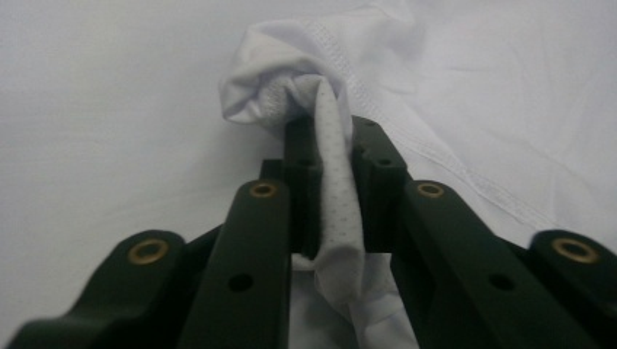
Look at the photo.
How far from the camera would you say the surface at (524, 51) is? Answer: It's roughly 0.132 m from the lens.
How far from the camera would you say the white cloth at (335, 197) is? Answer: It's roughly 0.079 m from the lens.
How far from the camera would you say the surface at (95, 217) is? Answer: It's roughly 0.098 m from the lens.
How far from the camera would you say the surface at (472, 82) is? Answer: It's roughly 0.125 m from the lens.
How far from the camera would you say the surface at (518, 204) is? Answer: It's roughly 0.105 m from the lens.
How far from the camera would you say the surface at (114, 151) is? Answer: It's roughly 0.105 m from the lens.
